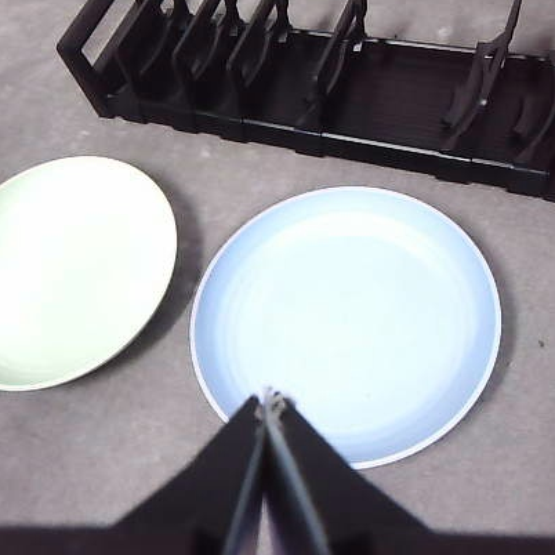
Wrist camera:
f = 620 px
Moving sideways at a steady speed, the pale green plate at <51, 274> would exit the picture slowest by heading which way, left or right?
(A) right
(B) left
A
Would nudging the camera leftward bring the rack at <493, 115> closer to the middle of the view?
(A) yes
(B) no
B
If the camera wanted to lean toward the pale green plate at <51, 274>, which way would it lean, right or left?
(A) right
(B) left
B
